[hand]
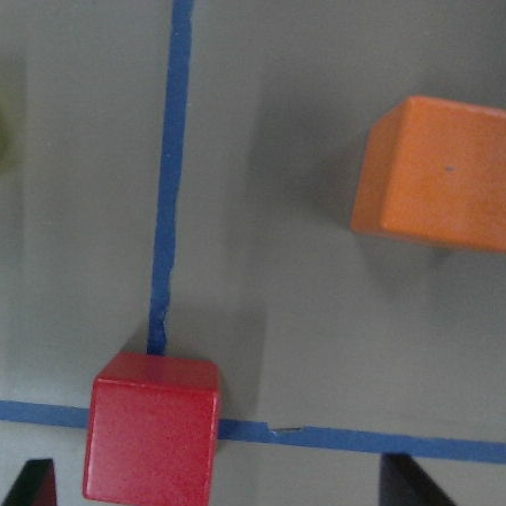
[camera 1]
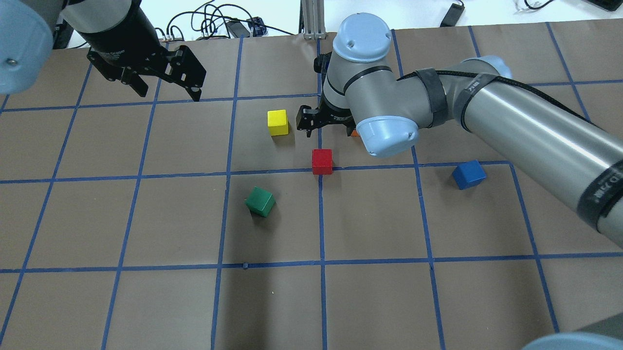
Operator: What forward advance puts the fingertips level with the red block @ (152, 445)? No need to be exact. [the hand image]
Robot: Something like 43 mm.
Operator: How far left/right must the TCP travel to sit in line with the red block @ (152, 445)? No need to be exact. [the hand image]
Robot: Approximately 21 mm to the left.
